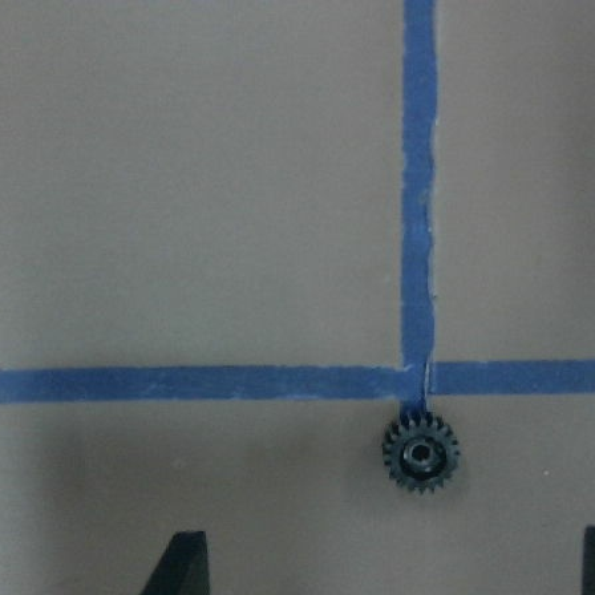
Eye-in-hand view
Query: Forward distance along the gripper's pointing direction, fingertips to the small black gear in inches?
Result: 0.8 inches.
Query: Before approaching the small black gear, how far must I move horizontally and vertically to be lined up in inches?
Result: Right by 0.4 inches / up by 0.7 inches.
